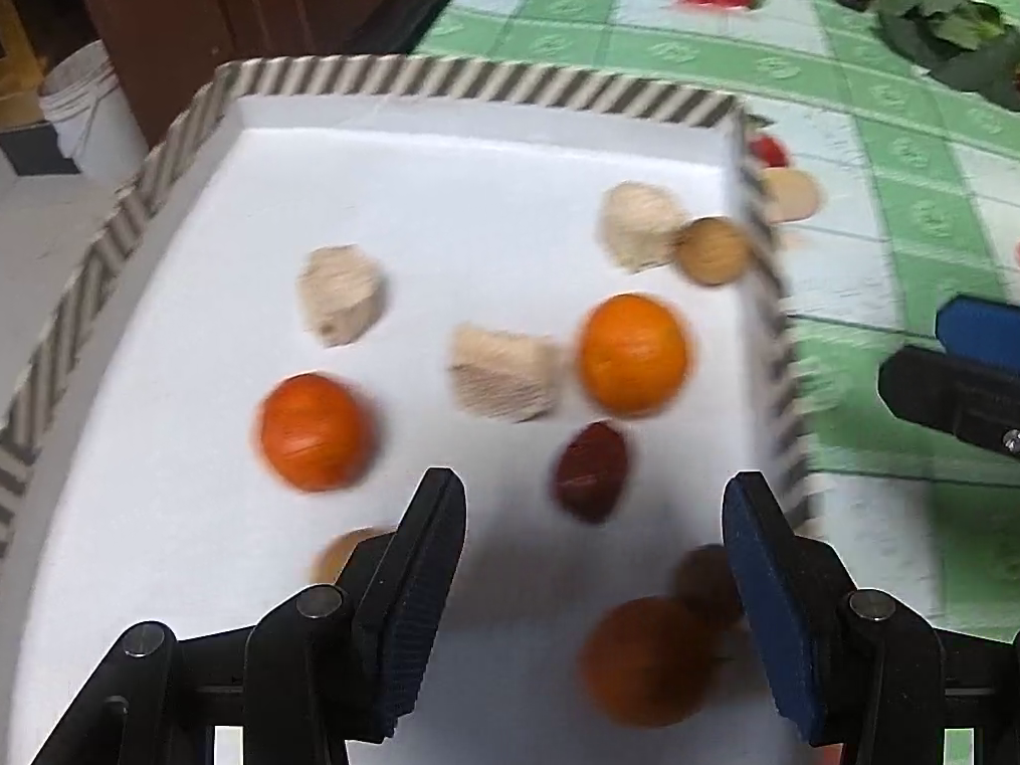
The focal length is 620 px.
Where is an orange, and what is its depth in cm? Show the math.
Position in the image: (635, 342)
Edge pixels: (634, 294), (634, 415)
Size in pixels = 415 − 294 = 121 px
Physical size ≈ 3.4 cm
Depth = focal length × physical size / size in pixels = 620 × 3.4 / 121 = 17.4 cm
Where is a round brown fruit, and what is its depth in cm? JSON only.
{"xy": [646, 664], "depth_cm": 12.1}
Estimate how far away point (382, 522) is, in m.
0.158
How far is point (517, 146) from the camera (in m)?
0.247
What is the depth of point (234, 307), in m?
0.191
